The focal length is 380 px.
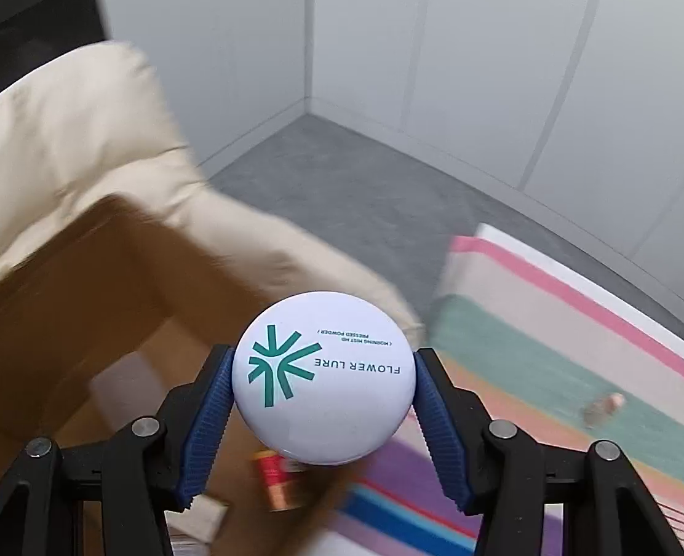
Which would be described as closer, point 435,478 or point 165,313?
point 435,478

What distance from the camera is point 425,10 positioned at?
0.904 metres

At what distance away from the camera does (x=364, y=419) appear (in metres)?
0.107

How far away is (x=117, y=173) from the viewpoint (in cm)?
40.9

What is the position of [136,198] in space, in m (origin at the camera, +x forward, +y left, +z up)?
(0.423, 0.260, 0.098)

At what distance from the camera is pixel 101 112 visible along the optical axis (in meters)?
0.357

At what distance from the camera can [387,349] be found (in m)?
0.115

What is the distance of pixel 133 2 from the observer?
60.3cm

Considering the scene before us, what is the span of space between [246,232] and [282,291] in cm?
7.9

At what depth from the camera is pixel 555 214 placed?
112.7 centimetres

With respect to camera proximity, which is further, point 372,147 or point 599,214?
point 372,147

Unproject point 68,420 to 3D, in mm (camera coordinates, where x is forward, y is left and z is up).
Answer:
(351, 329, -181)

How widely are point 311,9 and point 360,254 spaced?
2.938ft

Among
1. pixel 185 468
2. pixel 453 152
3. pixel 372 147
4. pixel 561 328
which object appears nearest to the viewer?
pixel 185 468

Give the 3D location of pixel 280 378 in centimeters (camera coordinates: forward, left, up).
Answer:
(10.9, 1.8, -3.0)

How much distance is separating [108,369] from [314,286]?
0.262 metres

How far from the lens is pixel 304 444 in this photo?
10.6 cm

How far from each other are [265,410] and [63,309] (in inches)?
12.48

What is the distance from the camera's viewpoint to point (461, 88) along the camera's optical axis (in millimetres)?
1036

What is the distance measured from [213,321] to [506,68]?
1033 mm

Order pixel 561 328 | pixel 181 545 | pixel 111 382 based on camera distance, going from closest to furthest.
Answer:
pixel 181 545, pixel 111 382, pixel 561 328

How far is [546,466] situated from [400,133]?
4.470 ft

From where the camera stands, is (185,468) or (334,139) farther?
(334,139)
